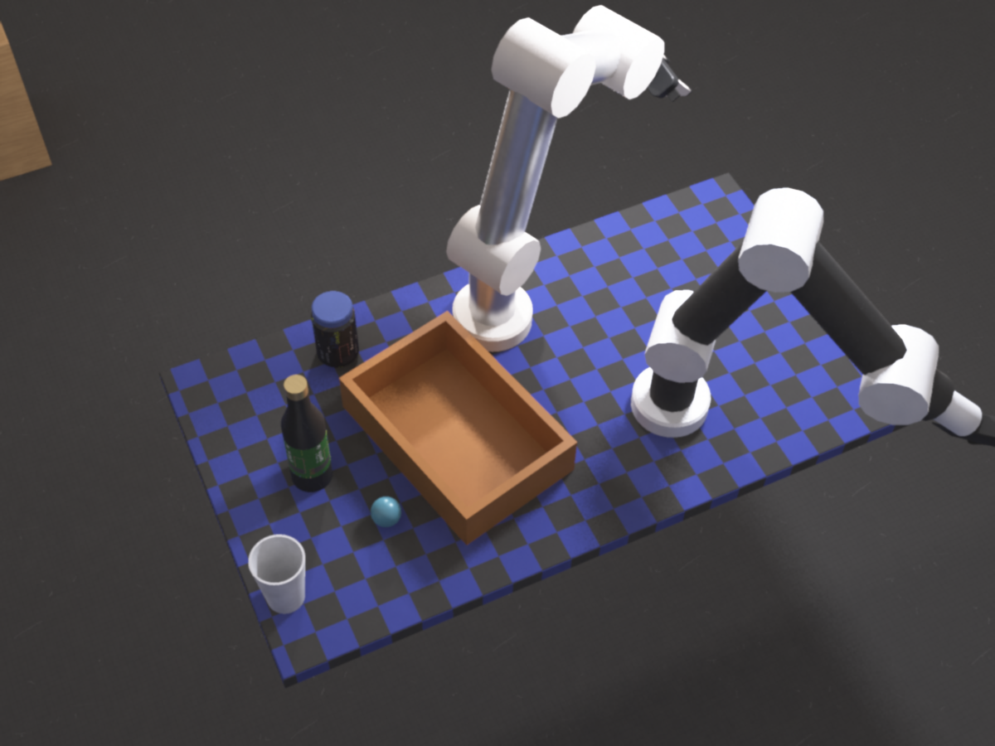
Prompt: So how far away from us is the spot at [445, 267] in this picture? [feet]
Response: 10.1 ft

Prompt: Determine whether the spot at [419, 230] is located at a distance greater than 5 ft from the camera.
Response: yes

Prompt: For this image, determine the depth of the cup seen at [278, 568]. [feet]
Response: 6.2 ft

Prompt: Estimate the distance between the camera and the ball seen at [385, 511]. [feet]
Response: 6.4 ft

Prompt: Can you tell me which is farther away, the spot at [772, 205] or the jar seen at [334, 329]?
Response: the jar seen at [334, 329]

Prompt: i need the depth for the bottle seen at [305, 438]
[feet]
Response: 6.2 ft

